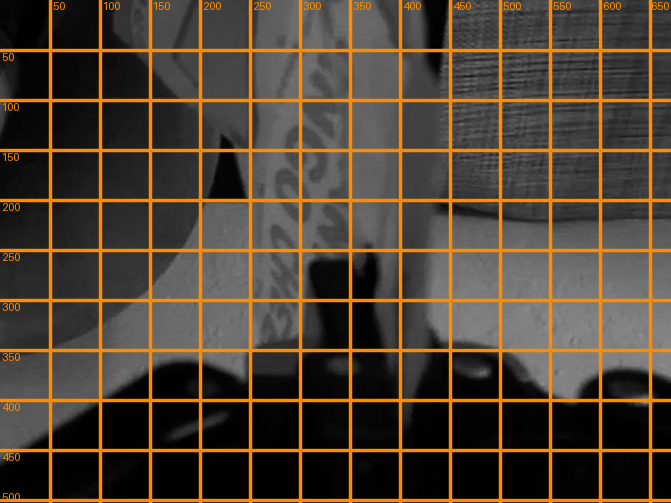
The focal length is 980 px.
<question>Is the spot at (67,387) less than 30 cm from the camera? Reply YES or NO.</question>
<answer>NO.</answer>
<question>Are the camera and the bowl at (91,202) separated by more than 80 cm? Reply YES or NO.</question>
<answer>NO.</answer>
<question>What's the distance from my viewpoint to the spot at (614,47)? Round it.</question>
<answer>54 cm.</answer>
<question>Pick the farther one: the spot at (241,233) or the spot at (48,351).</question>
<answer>The spot at (241,233).</answer>
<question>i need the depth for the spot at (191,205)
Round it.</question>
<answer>40 cm.</answer>
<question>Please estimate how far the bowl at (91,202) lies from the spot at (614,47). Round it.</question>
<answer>29 cm.</answer>
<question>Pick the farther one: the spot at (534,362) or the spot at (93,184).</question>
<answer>The spot at (534,362).</answer>
